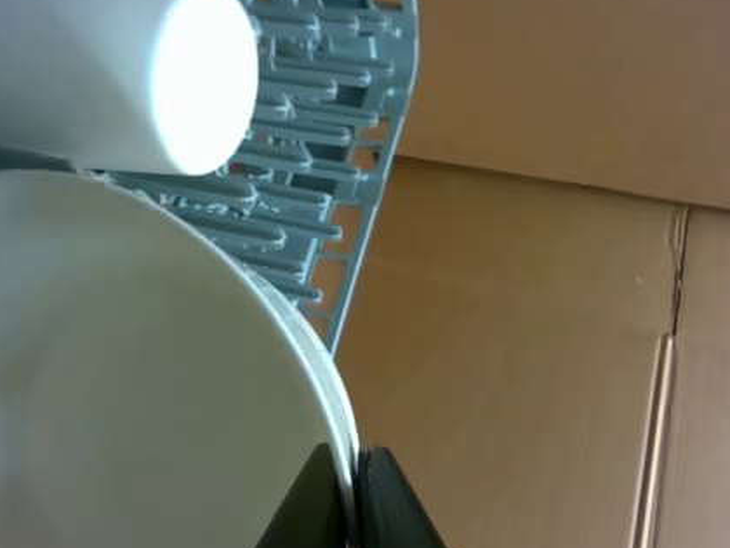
<question>Tell me how far into the scene the point at (515, 284) sits, measured from the camera.</question>
<answer>About 752 millimetres.</answer>
<question>Roughly how far is the point at (515, 284) from the point at (680, 380) in the actual scene?</question>
<answer>roughly 224 millimetres</answer>
<question>Distance from the point at (673, 381) to the point at (204, 385)?</question>
<answer>I get 698 millimetres.</answer>
<question>Depth of the point at (26, 233) from the viewer?</question>
<answer>Around 110 millimetres.</answer>
<question>Need depth of the point at (680, 380) from the camera.</question>
<answer>About 685 millimetres.</answer>
<question>camera to the point at (671, 9) distance pls</question>
<answer>That's 547 millimetres.</answer>
